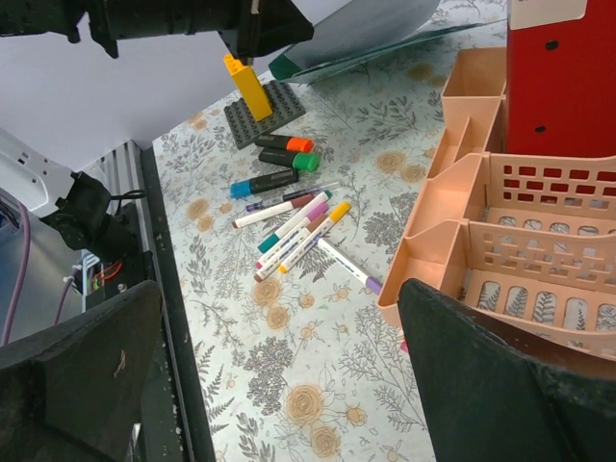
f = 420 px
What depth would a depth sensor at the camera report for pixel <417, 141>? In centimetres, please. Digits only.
57.0
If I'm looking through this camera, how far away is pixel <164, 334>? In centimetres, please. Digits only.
53.4
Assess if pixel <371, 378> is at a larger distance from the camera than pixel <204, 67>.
No
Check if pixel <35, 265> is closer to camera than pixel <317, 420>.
No
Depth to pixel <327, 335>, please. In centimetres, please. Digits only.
45.6
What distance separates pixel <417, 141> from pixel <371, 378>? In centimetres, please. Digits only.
32.1
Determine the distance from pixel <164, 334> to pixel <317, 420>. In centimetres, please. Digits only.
24.0
